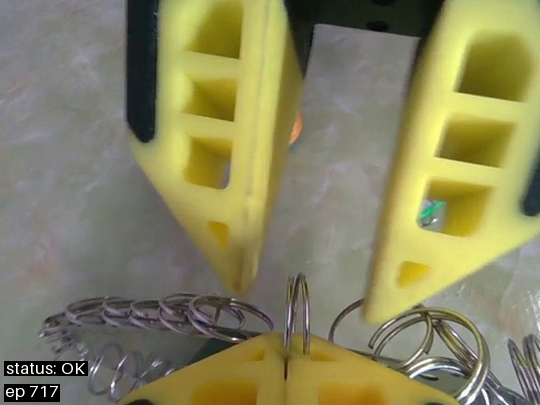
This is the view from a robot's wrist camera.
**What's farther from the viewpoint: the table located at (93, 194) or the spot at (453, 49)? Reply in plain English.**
The table located at (93, 194) is deeper.

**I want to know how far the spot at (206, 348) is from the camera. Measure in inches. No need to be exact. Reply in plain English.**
Depth: 9 in.

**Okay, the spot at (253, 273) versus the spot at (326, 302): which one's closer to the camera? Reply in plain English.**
The spot at (253, 273) is closest.

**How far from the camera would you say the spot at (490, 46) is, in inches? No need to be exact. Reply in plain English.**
That's 3 in.

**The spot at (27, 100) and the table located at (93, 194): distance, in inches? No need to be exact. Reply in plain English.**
Somewhere around 7 in.

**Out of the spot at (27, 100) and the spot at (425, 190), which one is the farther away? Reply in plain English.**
That's the spot at (27, 100).

